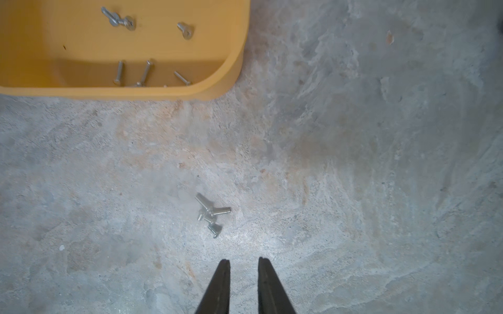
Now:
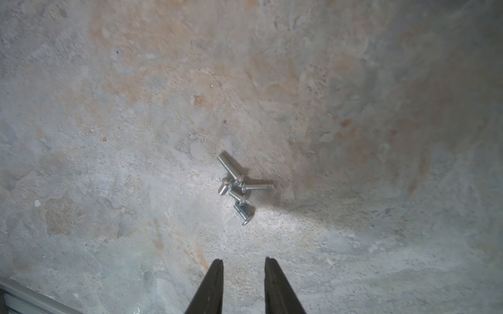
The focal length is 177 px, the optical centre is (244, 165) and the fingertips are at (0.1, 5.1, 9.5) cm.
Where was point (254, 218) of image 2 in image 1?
[221, 233]
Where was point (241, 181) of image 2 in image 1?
[210, 210]
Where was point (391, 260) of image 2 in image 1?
[305, 247]
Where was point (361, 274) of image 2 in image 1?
[292, 260]
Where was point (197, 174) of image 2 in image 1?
[183, 209]
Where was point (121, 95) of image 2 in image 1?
[133, 166]
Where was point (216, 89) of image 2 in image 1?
[191, 159]
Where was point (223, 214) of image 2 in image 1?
[202, 233]
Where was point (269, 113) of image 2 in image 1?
[222, 169]
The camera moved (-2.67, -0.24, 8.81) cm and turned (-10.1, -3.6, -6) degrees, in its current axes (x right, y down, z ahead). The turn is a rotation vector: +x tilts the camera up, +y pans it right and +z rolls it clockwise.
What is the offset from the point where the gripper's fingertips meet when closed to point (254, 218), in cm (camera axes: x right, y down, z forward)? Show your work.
Match in image 1: (221, 233)
Lens distortion: small
Without the rotation = (221, 233) rotated by (10.1, 3.6, 6) degrees = (228, 197)
Disparity in x = 228 - 254 = -26 px
Pixels from centre = 228 - 244 = -16 px
Depth = (focal length · move right - pixels from centre · move ahead) / disparity = (177 · (-2.67) - (-16) · 8.81) / (-26) = (-472.59 - (-140.96)) / (-26) = -331.63 / (-26) = 12.8 cm
Right of the camera ≈ 0.7 cm
Down from the camera ≈ 3.6 cm
From the fingertips = (right, down, depth) - fingertips = (0.7, 3.6, 12.8) - (0.1, 5.1, 9.5) = (0.6, -1.5, 3.3) cm
Between the fingers? no
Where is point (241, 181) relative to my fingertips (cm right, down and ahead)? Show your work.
Match in image 1: (210, 210)
Lens distortion: small
Without the rotation = (210, 210) rotated by (10.1, 3.6, 6) degrees = (219, 175)
Disparity in x = 219 - 241 = -22 px
Pixels from centre = 219 - 244 = -25 px
Depth = (focal length · move right - pixels from centre · move ahead) / disparity = (177 · (-2.67) - (-25) · 8.81) / (-22) = (-472.59 - (-220.25)) / (-22) = -252.34 / (-22) = 11.5 cm
Right of the camera = (x - centre x) · depth / focal length = (241 - 244) · 11.5 / 177 = -0.2 cm
Down from the camera = (y - centre y) · depth / focal length = (181 - 165) · 11.5 / 177 = 1.0 cm
From the fingertips = (right, down, depth) - fingertips = (-0.2, 1.0, 11.5) - (0.1, 5.1, 9.5) = (-0.3, -4.1, 2.0) cm
Between the fingers? no
